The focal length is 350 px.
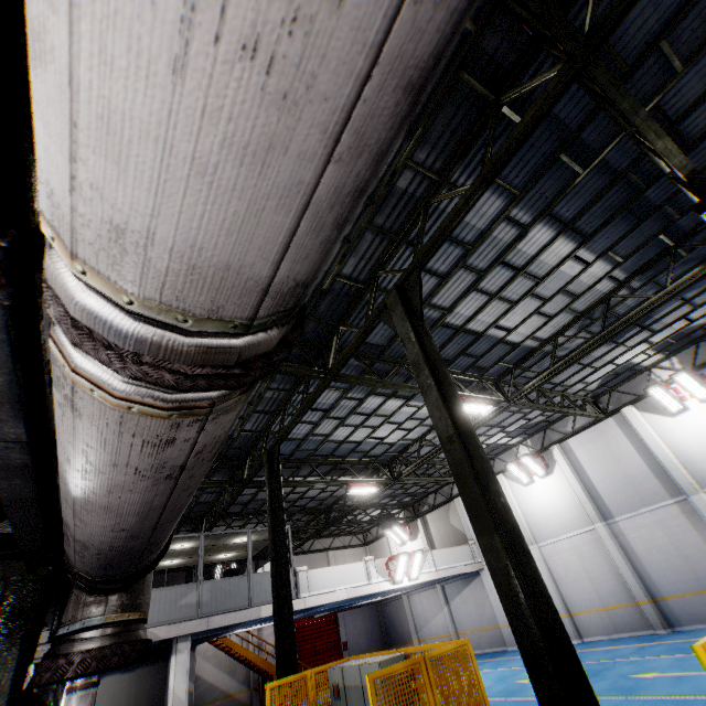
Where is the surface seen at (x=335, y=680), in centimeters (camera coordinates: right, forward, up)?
(-35, 729, -675)

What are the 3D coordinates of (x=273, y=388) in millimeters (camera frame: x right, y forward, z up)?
(-2545, 11234, -1141)

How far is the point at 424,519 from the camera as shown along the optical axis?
26188 millimetres

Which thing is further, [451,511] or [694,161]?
[451,511]

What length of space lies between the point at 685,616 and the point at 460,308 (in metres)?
15.5

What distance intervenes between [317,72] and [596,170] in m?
9.49

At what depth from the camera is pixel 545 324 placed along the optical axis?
1154cm

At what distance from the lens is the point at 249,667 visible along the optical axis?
72.0 feet

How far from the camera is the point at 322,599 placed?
51.9 feet

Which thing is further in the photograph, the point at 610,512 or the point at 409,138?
the point at 610,512

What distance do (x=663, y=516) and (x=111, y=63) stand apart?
20761 mm

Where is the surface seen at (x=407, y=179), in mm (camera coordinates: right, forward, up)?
(1044, 6746, 3320)

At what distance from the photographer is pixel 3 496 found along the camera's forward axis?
1.25 metres

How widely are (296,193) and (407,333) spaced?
20.5 feet

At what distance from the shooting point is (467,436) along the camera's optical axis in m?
5.25

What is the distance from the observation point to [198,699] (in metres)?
20.5

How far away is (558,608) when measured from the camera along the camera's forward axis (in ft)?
56.6

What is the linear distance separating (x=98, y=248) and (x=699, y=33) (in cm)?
958

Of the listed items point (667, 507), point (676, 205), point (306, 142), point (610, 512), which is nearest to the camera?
point (306, 142)

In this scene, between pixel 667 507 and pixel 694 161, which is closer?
pixel 694 161

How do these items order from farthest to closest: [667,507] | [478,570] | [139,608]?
[478,570], [667,507], [139,608]

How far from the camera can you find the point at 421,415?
49.8ft

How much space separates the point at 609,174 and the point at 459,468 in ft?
23.8
